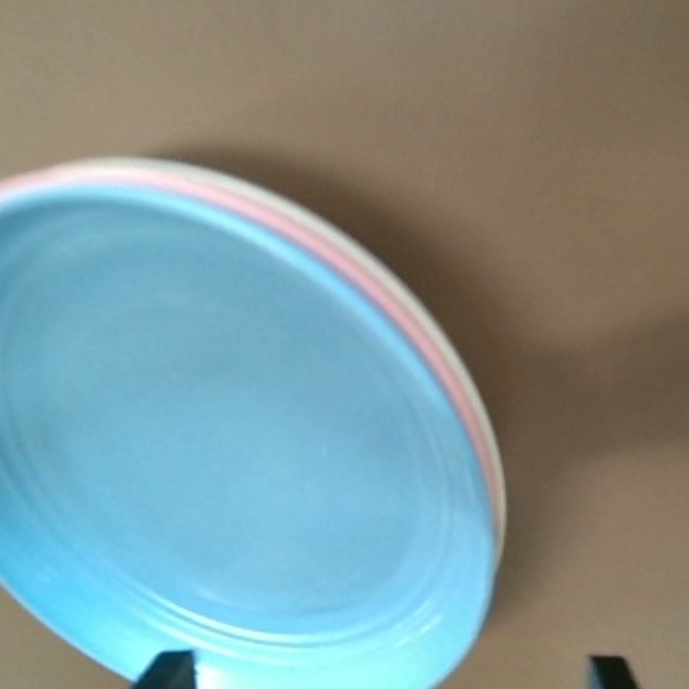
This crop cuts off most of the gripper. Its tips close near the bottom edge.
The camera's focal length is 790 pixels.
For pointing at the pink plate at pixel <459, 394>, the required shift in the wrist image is up.
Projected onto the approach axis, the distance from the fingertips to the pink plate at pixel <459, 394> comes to 1.9 in.
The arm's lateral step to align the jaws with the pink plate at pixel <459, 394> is 0.5 in to the right.
